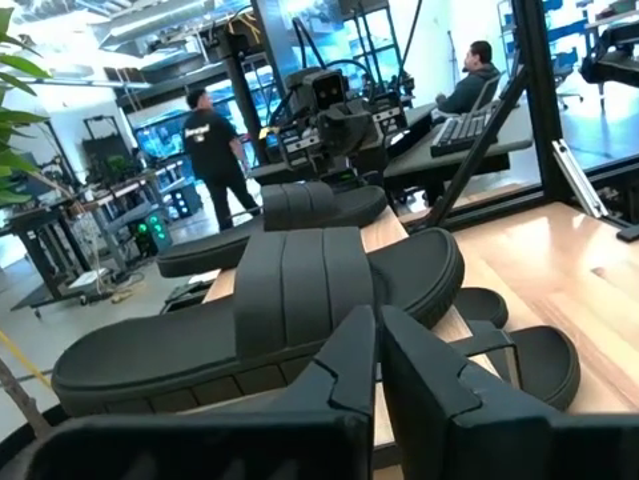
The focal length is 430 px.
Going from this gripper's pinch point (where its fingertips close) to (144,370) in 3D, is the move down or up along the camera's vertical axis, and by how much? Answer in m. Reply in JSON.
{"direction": "down", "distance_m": 0.056}

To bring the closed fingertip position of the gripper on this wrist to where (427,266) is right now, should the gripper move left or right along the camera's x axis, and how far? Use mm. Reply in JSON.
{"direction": "right", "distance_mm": 52}

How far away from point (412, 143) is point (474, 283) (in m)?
0.724

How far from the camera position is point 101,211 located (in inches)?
182.22

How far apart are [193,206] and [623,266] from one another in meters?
4.987

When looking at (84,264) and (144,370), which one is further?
(84,264)

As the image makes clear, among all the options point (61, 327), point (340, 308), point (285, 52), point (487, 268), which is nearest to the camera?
point (340, 308)

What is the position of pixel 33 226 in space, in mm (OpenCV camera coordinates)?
(-2685, -130, 4121)

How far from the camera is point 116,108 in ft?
16.054

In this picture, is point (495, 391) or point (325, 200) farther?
point (325, 200)

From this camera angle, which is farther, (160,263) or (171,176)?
(171,176)

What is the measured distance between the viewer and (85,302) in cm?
410.2

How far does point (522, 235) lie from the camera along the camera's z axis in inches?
25.57

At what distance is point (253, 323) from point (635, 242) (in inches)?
20.71

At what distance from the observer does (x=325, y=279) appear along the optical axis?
9.42 inches

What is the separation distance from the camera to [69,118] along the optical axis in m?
4.630

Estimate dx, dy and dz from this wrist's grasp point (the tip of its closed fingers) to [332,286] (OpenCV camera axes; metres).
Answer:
(-0.007, 0.005, 0.128)

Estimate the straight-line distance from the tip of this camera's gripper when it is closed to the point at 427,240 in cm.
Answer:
18.2

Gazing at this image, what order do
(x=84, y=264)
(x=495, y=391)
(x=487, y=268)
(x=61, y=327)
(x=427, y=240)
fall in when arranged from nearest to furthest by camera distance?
(x=495, y=391) → (x=427, y=240) → (x=487, y=268) → (x=61, y=327) → (x=84, y=264)

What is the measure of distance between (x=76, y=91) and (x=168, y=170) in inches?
47.60

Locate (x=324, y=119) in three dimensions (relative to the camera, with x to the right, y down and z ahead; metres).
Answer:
(0.007, -0.156, 0.561)

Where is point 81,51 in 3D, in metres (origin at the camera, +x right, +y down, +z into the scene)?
(-2.562, -2.034, 4.727)

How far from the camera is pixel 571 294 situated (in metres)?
0.470

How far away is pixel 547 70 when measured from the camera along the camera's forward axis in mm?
646

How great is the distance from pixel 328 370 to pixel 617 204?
0.829m

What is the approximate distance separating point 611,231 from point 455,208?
0.265m

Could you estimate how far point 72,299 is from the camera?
14.067ft
